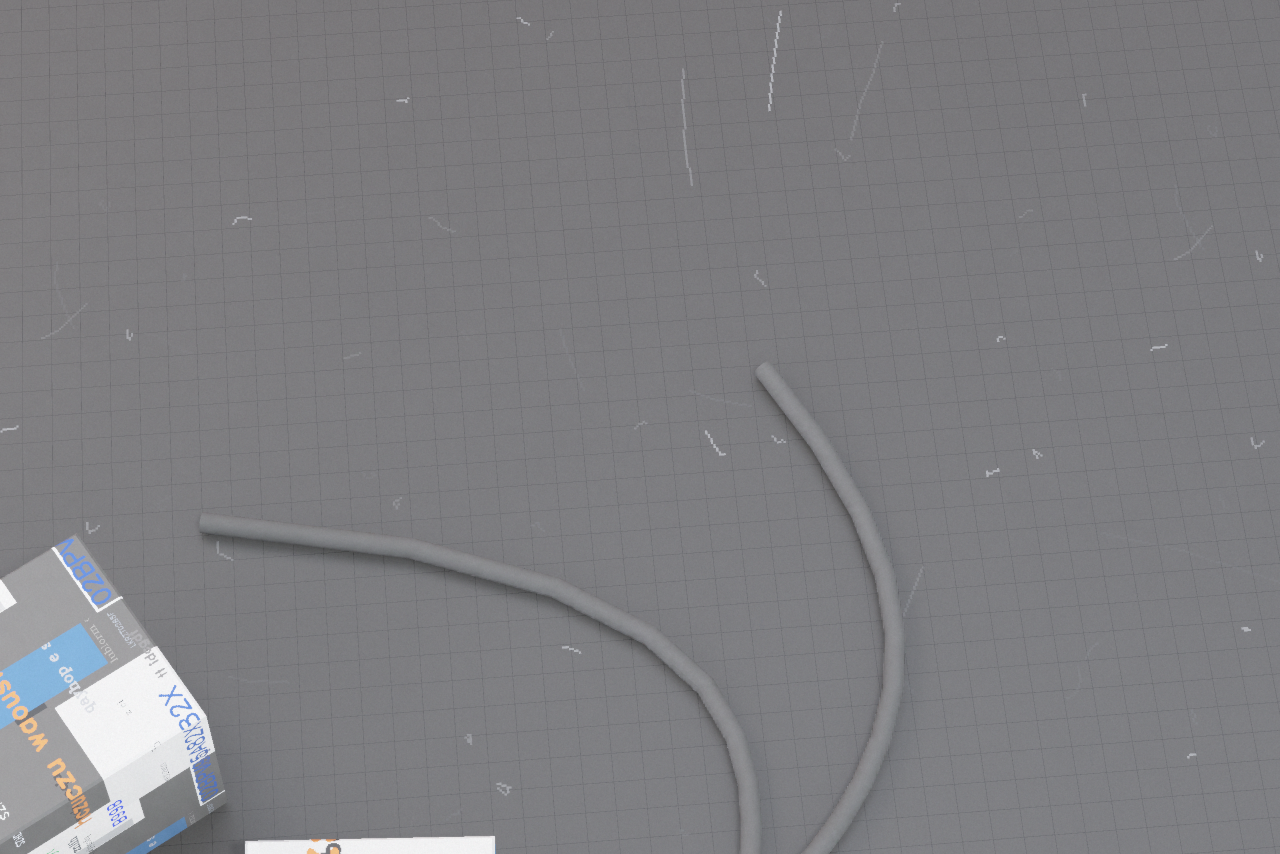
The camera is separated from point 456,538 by 41 inches.
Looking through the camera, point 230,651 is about 40 inches away.
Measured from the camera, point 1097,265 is 43 inches away.
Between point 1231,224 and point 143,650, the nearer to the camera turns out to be point 143,650.
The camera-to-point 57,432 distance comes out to 42 inches.
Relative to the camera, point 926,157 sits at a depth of 44 inches.
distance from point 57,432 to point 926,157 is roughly 12 inches
